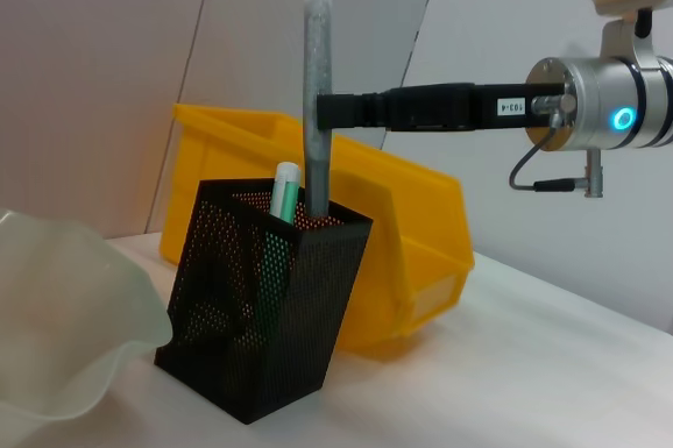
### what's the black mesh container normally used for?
It's normally used to keep pens and other desk items upright and together.

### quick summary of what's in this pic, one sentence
A robot gripper holds a grey stick-like object at a black mesh pen holder on a white surface, with a yellow plastic bin behind and a wavy-edged whitish container at the left.

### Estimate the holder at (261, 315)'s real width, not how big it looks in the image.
9.7 centimetres.

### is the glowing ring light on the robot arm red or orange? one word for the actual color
Blue

